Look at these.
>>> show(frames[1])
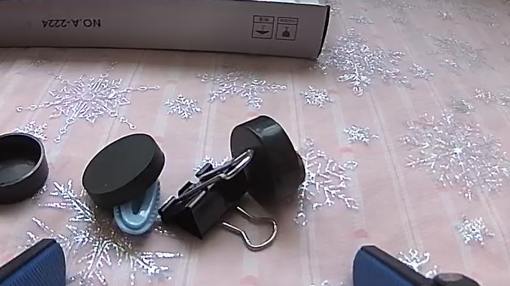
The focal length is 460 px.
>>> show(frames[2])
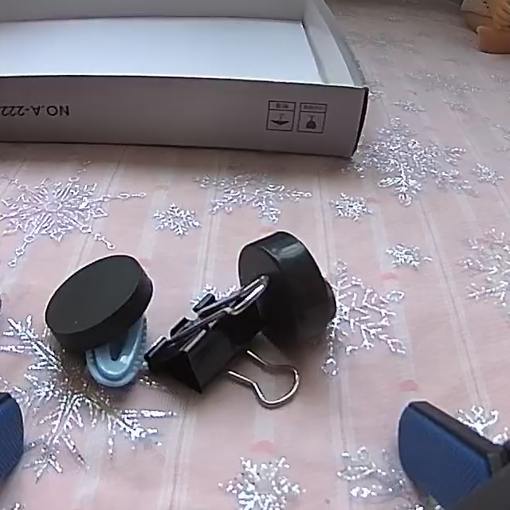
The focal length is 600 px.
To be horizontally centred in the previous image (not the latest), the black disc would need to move right.
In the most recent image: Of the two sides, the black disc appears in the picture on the left.
